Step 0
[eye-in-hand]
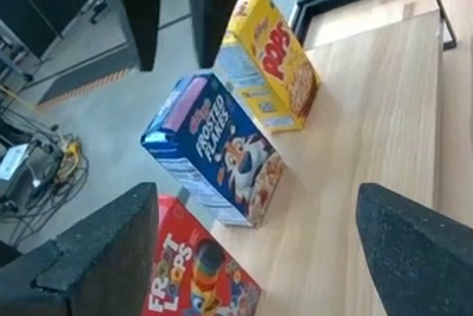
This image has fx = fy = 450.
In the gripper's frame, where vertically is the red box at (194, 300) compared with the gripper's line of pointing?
down by 14.4 cm
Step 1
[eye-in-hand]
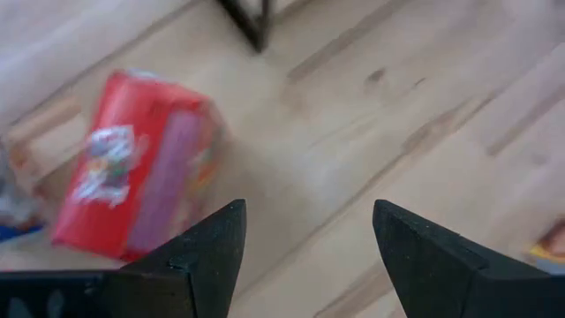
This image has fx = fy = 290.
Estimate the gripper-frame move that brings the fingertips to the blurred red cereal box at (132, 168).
left by 6.7 cm / up by 1.7 cm / forward by 0.2 cm
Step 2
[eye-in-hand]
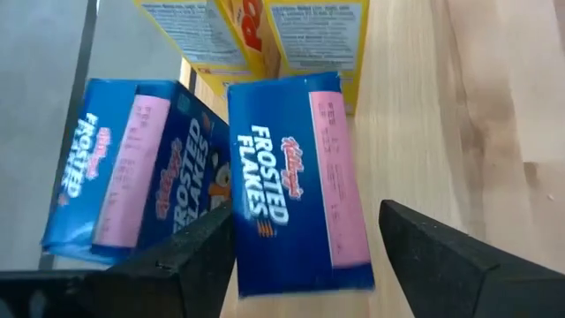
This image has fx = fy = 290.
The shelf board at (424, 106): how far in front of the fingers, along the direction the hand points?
11.4 cm
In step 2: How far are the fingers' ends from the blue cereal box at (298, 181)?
2.6 cm
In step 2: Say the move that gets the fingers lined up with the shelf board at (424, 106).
right by 9.2 cm / up by 2.2 cm
